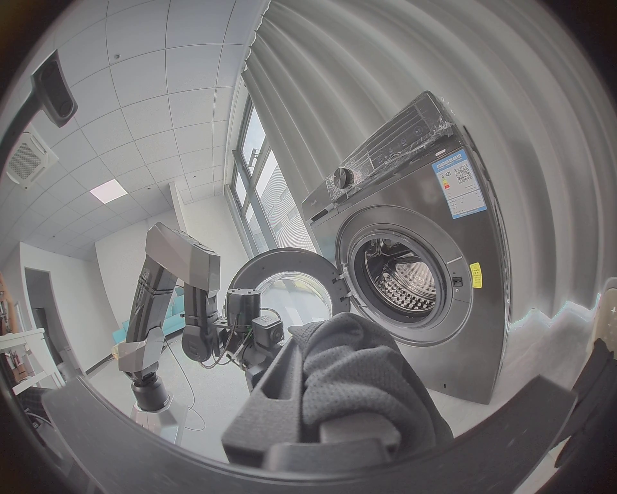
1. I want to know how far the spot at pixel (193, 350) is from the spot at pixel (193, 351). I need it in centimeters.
0.2 cm
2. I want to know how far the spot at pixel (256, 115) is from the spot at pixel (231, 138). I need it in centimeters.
80.9 cm
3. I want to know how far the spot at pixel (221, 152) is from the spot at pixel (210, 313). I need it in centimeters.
337.6 cm
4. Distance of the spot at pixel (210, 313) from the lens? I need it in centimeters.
24.0 cm
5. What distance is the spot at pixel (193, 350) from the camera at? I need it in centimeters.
20.5 cm
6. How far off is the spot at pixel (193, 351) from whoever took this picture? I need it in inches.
8.0 in
